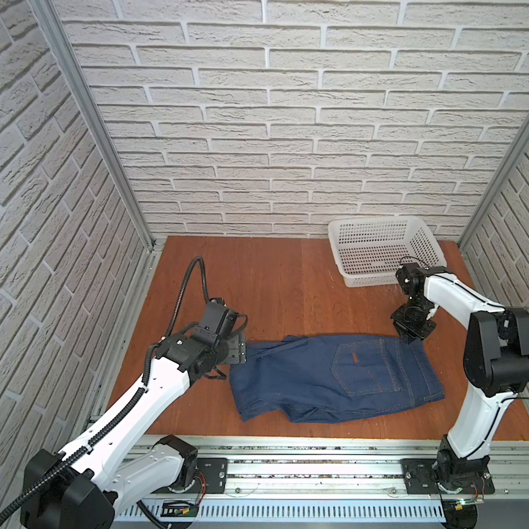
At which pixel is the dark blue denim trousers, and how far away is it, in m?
(299, 379), 0.877 m
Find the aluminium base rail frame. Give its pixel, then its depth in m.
(272, 478), 0.765 m
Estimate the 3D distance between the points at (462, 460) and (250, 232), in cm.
94.5
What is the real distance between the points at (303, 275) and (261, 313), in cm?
20.4
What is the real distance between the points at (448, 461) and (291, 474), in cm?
34.5
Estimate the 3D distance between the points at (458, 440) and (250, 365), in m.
0.49
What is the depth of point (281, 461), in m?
0.79
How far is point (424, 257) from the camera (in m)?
1.15
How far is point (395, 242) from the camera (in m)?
1.25
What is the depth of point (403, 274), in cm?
85.3
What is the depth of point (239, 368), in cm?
84.8
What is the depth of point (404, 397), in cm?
85.1
